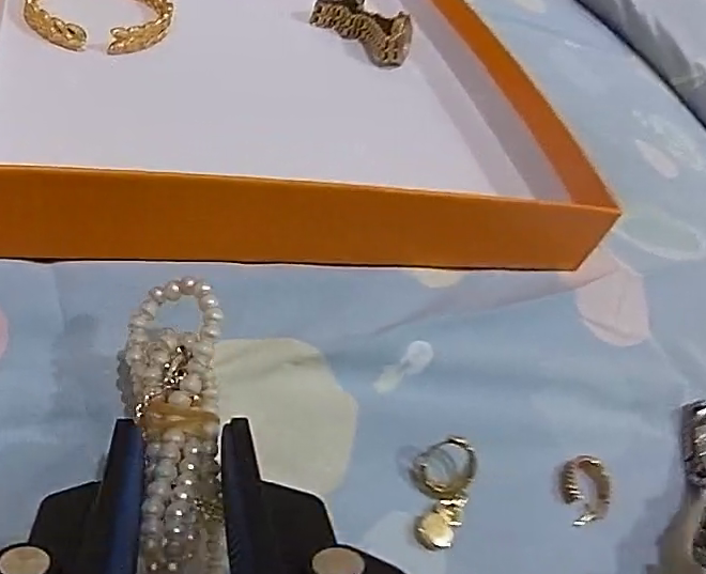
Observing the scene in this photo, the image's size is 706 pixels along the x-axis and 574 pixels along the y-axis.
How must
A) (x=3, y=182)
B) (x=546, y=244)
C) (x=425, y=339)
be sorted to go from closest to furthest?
1. (x=3, y=182)
2. (x=425, y=339)
3. (x=546, y=244)

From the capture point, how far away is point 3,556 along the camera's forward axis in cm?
7.1

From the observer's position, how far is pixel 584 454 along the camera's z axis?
184 millimetres

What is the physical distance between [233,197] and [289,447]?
0.061m

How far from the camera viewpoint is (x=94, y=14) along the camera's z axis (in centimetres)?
22.6

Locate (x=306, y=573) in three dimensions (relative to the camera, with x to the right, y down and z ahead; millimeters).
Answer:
(-4, 37, 79)

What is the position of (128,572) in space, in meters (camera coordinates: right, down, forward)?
(-0.028, 0.039, 0.079)

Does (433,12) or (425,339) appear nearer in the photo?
(425,339)

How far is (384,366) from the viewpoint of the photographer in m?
0.175

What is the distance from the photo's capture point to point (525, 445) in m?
0.179

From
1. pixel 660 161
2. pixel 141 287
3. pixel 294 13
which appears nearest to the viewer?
pixel 141 287

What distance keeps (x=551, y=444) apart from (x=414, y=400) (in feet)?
0.151

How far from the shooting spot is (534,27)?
38.8cm

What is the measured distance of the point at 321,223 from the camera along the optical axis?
17.2 centimetres

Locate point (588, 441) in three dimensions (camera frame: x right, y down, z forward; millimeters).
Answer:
(74, 46, 189)

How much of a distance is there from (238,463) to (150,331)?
4.6 cm

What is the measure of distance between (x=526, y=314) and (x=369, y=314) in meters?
0.058

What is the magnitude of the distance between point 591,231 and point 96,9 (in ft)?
0.664

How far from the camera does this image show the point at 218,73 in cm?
23.1

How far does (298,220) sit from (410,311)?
0.044m

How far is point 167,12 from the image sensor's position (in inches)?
9.27

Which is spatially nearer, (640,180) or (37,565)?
(37,565)

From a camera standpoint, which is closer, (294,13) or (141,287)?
(141,287)
